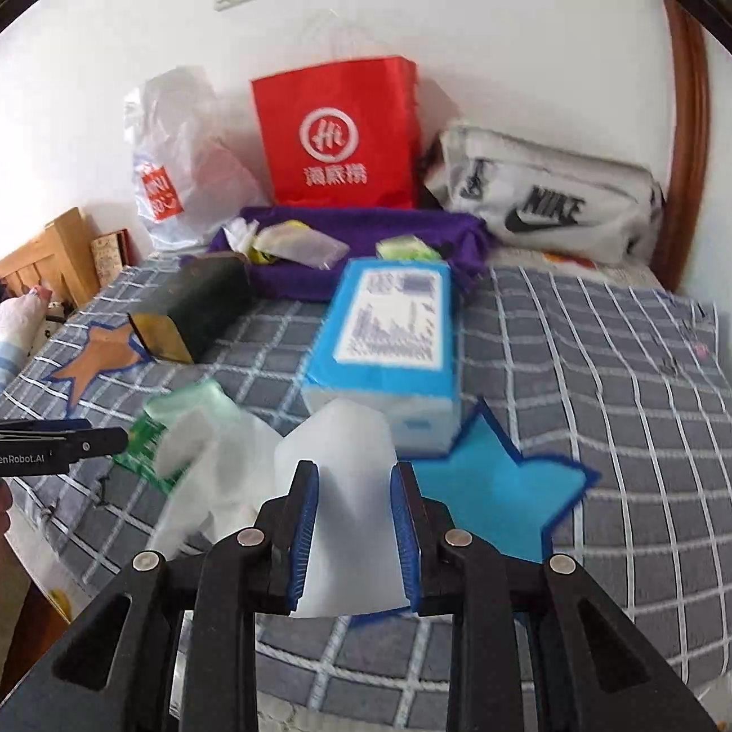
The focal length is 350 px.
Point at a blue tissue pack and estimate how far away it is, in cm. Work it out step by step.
Position in the image: (383, 349)
Edges: (310, 353), (454, 361)
Size in pixels = √((454 - 310)² + (361 - 353)²) = 144 px
Real size ≈ 8.9 cm
Depth = focal length · real size / size in pixels = 350 · 8.9 / 144 = 21.6 cm
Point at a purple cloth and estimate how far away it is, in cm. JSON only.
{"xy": [461, 237], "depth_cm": 40.0}
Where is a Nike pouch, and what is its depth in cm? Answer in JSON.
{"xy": [549, 199], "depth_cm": 36.6}
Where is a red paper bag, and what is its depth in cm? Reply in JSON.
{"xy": [339, 125], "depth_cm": 39.4}
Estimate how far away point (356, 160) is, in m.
0.429
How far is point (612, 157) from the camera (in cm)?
30.5
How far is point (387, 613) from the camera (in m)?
0.149
